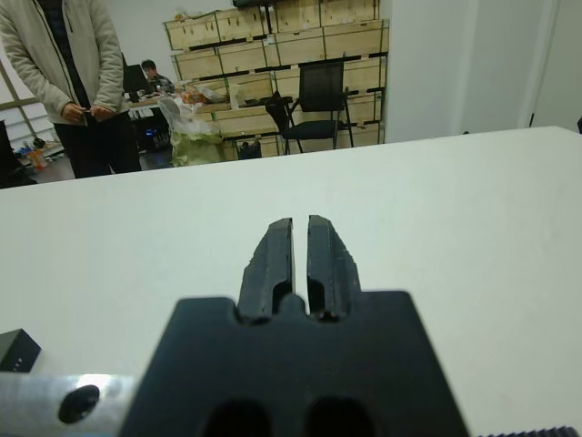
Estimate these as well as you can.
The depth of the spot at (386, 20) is 2.36m.
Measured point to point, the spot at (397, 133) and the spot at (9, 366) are 3.01m apart.
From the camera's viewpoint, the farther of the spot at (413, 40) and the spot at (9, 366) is the spot at (413, 40).
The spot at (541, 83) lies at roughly 2.33m from the camera.
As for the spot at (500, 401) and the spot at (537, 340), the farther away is the spot at (537, 340).
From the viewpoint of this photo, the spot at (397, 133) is 2.72m away.
